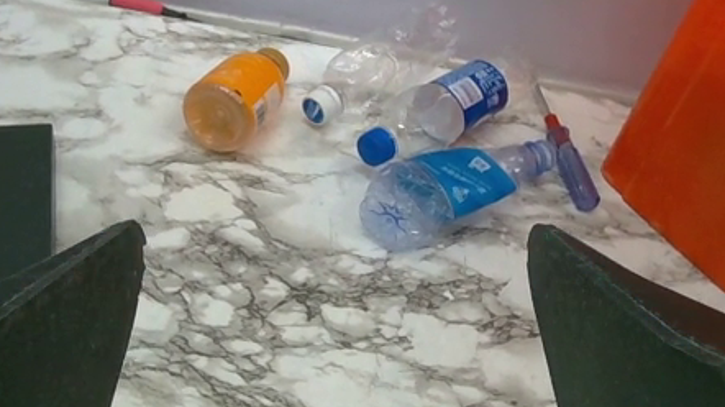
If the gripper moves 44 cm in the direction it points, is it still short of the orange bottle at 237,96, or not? No
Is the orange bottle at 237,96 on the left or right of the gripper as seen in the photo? The answer is left.
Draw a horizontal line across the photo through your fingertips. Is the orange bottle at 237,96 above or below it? In the photo, the orange bottle at 237,96 is above the fingertips.
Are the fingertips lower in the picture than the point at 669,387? No.
